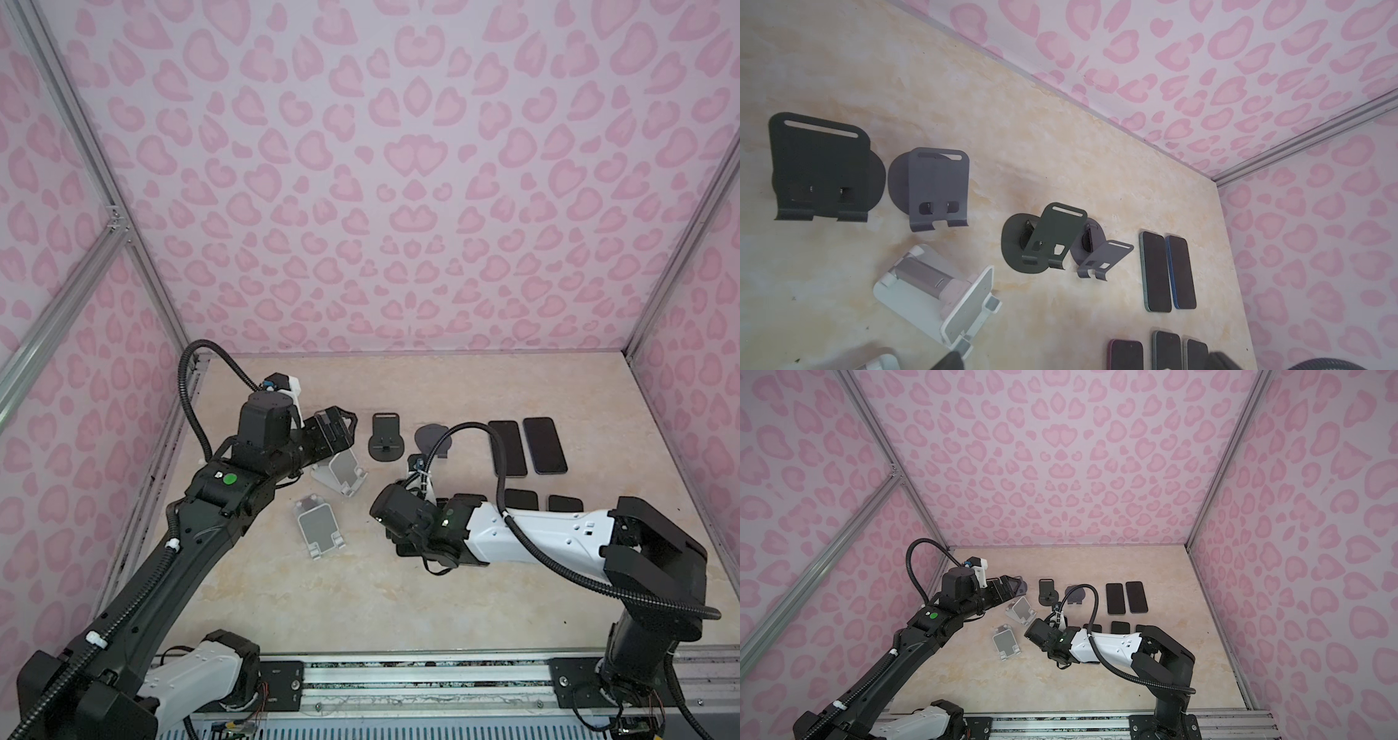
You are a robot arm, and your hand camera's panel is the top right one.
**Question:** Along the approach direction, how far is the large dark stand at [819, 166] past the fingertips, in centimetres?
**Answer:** Around 15.3 centimetres

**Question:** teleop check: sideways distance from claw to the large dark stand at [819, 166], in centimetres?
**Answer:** 21.9 centimetres to the left

